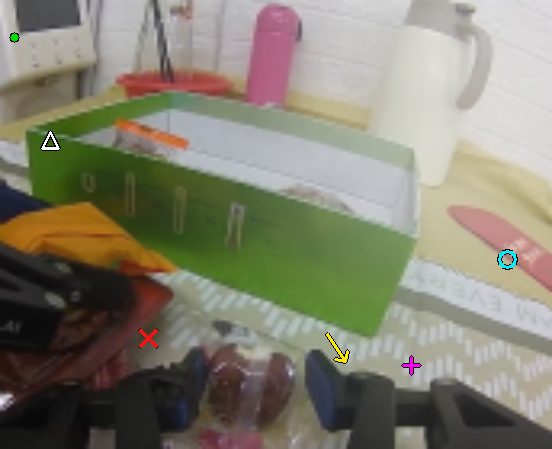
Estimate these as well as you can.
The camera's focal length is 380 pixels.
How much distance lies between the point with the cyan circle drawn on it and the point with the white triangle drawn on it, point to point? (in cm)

I'd say 42 cm.

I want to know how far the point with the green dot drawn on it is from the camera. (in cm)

Close to 49 cm.

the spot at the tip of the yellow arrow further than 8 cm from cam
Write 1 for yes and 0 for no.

1

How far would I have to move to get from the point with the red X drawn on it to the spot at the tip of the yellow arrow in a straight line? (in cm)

Just about 10 cm.

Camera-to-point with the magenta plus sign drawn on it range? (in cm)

It's about 20 cm away.

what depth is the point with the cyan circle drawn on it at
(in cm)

34 cm or so.

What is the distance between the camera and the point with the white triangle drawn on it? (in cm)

Estimated at 23 cm.

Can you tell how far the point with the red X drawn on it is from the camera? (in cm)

That's 18 cm.

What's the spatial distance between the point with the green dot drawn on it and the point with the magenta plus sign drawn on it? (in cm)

Roughly 72 cm in a straight line.

